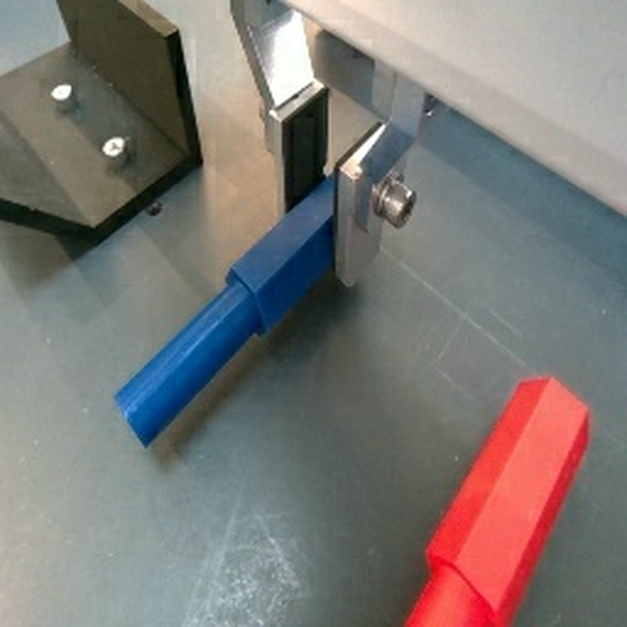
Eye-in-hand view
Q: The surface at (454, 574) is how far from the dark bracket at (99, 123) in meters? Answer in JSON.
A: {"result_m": 0.21}
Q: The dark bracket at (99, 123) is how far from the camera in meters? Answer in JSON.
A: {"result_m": 0.19}
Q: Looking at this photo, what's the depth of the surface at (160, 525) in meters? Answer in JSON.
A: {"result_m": 0.11}
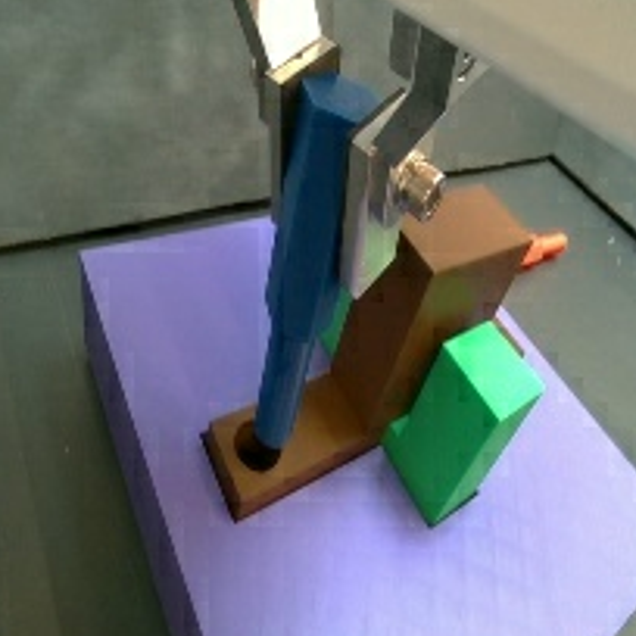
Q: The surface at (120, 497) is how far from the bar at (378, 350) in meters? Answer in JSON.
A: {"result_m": 0.14}
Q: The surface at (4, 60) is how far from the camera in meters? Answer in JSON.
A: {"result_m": 0.29}
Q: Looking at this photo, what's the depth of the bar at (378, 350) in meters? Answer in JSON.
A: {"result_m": 0.20}
